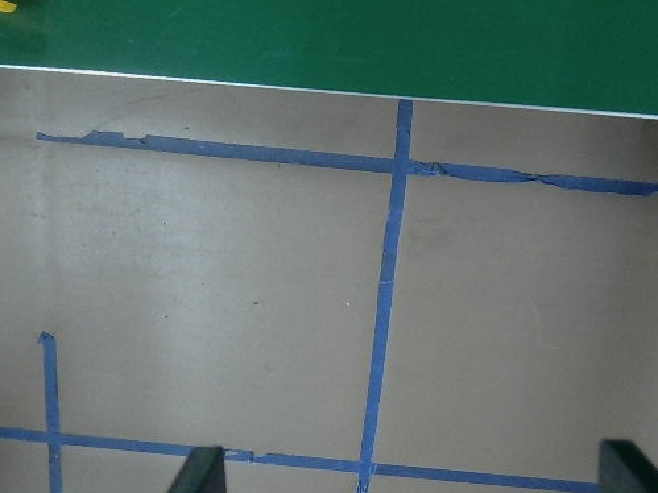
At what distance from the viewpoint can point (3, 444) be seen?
1.644 feet

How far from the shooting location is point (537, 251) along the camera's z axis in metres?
0.427

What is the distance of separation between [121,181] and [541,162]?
11.39 inches

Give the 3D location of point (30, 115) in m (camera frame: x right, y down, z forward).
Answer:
(-0.202, -0.089, 0.426)

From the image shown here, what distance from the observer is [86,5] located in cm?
33.2

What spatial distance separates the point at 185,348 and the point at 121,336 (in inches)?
1.88

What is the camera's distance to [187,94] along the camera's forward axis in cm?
41.4

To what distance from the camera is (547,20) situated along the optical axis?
1.039 ft

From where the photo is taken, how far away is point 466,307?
0.442 metres

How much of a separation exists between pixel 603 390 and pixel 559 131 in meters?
0.199

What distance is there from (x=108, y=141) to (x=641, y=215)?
371 mm

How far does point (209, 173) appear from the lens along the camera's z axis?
16.86 inches

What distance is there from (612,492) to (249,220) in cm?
33.2

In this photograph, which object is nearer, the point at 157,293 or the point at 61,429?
the point at 157,293

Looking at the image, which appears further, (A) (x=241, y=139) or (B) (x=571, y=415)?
(B) (x=571, y=415)

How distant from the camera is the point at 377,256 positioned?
1.432 ft

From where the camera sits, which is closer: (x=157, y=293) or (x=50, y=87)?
(x=50, y=87)

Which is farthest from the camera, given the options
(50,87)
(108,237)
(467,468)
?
(467,468)

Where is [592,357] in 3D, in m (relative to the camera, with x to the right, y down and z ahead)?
(0.195, 0.083, 0.446)

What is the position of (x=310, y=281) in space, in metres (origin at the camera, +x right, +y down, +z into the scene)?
(-0.013, 0.025, 0.445)

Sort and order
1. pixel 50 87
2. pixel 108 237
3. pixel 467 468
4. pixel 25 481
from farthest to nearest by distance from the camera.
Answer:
1. pixel 25 481
2. pixel 467 468
3. pixel 108 237
4. pixel 50 87

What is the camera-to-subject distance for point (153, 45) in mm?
335

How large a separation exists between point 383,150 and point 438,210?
0.057 metres
